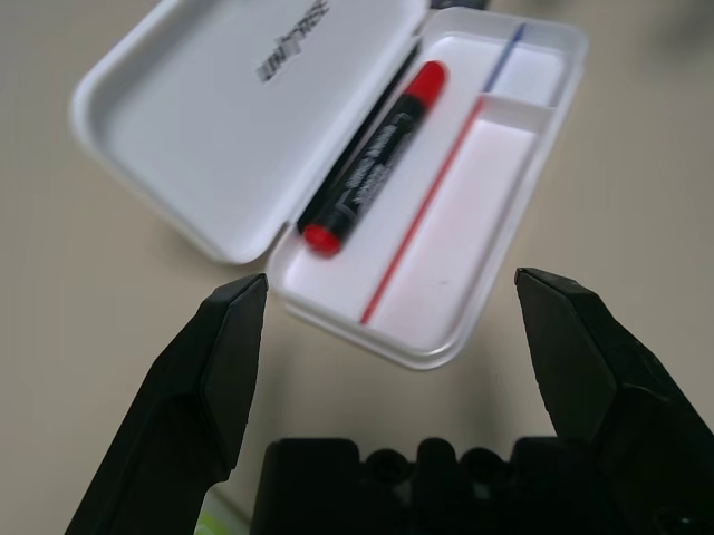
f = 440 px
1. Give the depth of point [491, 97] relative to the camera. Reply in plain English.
222 millimetres or so.
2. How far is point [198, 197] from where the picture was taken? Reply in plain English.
About 165 millimetres from the camera.
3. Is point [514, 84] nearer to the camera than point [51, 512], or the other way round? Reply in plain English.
Should be point [51, 512].
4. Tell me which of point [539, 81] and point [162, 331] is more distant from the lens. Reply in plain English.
My answer is point [539, 81].
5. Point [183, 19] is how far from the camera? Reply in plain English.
The camera is 155 millimetres from point [183, 19].
